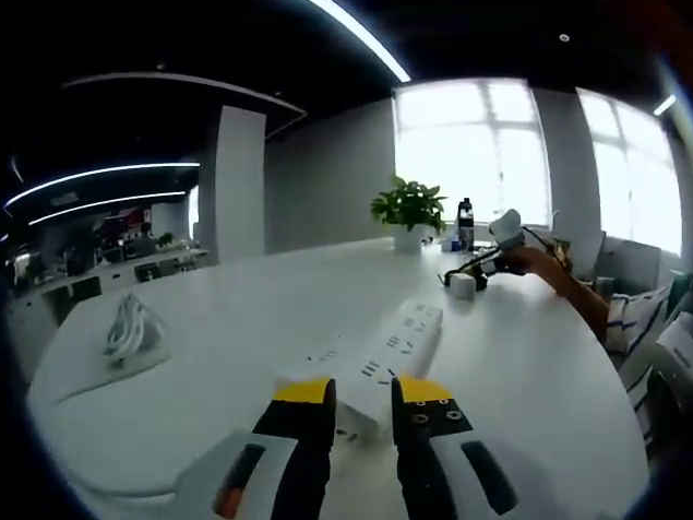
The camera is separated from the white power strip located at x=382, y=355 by 0.17 m.
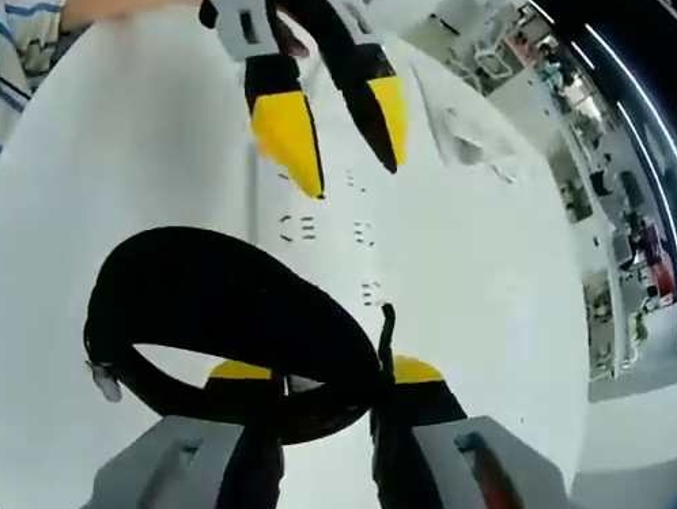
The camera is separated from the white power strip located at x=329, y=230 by 0.24 m.
